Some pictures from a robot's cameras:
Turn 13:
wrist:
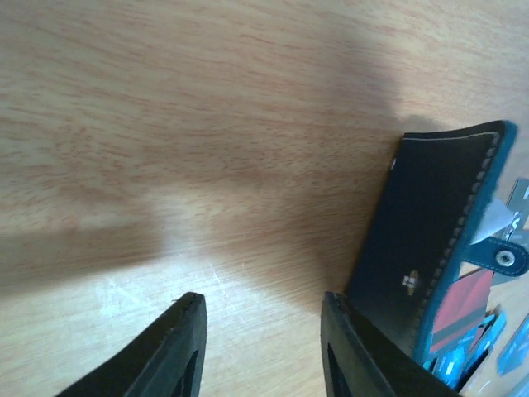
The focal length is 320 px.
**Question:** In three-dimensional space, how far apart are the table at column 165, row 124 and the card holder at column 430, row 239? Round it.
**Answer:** Approximately 4 inches

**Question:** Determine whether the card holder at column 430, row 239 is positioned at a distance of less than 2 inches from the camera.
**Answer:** No

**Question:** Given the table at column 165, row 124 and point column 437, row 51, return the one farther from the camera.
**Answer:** Point column 437, row 51

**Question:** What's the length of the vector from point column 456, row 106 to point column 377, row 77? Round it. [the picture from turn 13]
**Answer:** Approximately 3 inches

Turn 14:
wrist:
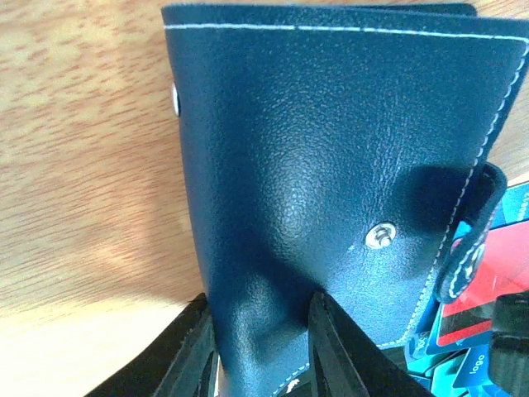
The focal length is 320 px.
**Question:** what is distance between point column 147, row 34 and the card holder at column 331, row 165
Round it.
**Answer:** Approximately 2 inches

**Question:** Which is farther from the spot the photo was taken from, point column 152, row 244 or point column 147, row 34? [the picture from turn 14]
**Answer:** Point column 152, row 244

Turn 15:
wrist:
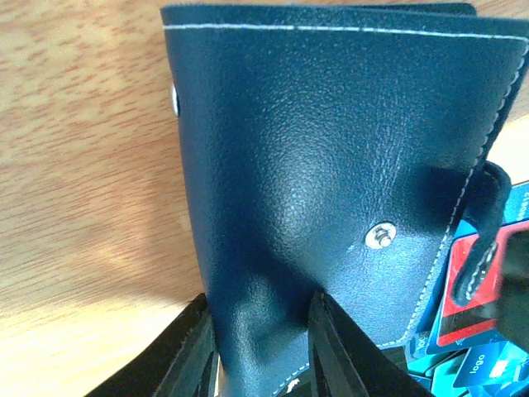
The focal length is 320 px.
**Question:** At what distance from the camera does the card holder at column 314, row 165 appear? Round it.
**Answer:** Approximately 3 inches

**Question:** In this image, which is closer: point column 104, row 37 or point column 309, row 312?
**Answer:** Point column 104, row 37

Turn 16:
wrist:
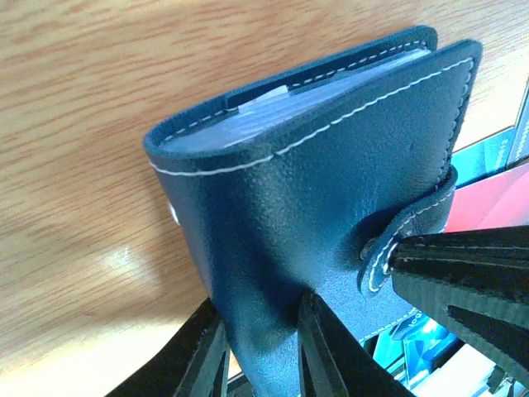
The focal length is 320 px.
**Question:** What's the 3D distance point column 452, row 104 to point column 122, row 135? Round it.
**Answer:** Approximately 3 inches

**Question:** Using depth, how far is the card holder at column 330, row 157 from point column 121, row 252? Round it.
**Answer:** Approximately 2 inches

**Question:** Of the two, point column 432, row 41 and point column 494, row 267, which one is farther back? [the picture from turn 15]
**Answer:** Point column 494, row 267

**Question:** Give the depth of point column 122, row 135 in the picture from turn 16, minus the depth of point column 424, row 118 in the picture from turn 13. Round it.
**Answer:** -4 inches

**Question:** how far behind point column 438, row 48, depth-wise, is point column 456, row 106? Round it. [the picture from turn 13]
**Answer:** Approximately 1 inch

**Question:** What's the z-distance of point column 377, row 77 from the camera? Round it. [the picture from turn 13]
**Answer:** Approximately 5 inches

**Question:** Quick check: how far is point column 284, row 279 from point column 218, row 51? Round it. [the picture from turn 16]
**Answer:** Approximately 2 inches

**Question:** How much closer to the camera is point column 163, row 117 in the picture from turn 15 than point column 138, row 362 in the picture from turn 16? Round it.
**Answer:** 1 inch

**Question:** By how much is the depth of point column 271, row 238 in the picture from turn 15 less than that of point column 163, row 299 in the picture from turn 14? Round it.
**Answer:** 1 inch

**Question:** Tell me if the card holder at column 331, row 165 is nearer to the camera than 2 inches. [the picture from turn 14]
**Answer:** No

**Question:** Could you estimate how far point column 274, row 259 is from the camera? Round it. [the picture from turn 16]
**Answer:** Approximately 3 inches

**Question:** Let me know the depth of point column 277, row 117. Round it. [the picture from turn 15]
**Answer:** Approximately 2 inches

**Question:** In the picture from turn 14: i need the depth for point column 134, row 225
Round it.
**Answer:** Approximately 3 inches

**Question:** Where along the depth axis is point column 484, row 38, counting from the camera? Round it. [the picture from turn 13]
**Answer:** Approximately 7 inches

